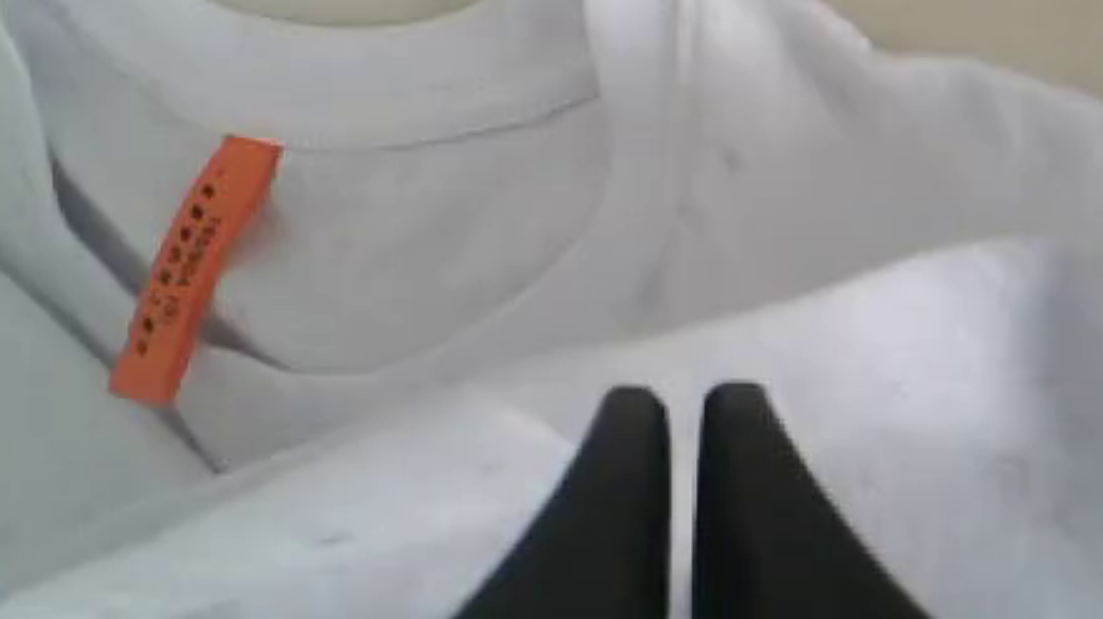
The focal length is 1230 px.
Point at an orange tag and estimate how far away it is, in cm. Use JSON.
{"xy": [226, 196], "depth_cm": 25.1}
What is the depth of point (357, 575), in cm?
22.8
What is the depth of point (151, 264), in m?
0.257
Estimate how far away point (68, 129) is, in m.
0.277
